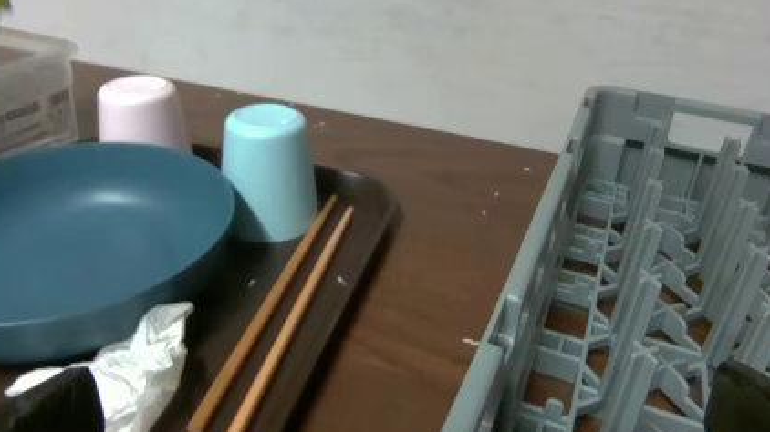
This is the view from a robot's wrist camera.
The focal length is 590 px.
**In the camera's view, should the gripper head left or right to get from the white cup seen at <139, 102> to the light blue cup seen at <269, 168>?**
Right

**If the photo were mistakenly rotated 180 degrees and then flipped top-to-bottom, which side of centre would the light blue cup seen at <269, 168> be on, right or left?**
Right

